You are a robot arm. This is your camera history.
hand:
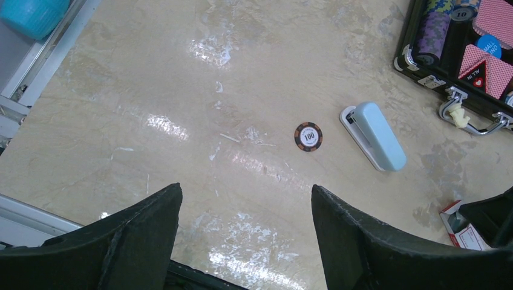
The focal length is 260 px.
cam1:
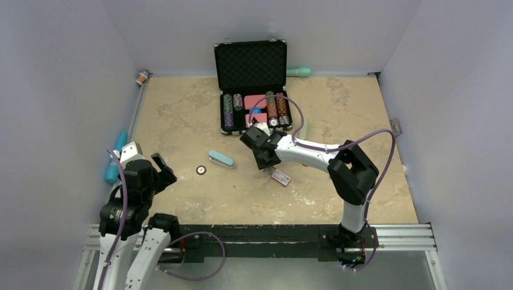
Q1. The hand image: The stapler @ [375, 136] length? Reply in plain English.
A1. The actual length of the stapler @ [375, 136] is close to 10.3 cm.

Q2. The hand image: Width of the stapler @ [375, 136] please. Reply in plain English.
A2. Measured across, the stapler @ [375, 136] comes to 4.8 cm.

